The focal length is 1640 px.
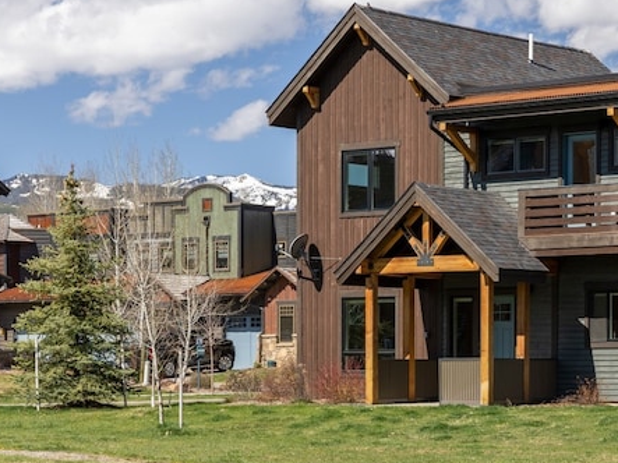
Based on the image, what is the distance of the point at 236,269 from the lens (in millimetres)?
77870

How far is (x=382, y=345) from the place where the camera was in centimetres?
3881

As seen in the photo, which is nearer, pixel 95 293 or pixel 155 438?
pixel 155 438

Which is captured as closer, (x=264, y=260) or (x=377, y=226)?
(x=377, y=226)

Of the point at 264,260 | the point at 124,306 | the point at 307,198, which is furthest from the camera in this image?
the point at 264,260

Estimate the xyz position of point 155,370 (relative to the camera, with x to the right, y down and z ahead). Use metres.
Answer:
(-3.22, 2.91, 34.37)

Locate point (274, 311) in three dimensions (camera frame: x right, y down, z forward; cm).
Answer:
(-148, 341, 6968)

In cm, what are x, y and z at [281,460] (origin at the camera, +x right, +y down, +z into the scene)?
(-40, 328, 2340)

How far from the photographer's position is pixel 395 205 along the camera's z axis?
1347 inches

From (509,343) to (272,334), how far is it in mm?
33268

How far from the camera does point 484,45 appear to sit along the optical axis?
41880 millimetres

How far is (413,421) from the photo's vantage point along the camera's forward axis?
30527 mm

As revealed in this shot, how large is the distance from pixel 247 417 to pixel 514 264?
624 centimetres

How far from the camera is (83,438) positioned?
93.6ft

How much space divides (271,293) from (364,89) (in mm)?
31809

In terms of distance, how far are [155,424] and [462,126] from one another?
34.0ft

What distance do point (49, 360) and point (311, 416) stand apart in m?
8.91

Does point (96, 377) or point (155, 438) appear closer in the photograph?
point (155, 438)

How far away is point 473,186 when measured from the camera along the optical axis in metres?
37.4

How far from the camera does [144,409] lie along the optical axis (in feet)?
121

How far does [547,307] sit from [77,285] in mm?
11227

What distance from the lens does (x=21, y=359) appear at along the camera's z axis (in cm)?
3878

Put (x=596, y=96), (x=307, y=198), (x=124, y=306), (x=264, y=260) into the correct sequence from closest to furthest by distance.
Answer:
(x=596, y=96), (x=307, y=198), (x=124, y=306), (x=264, y=260)
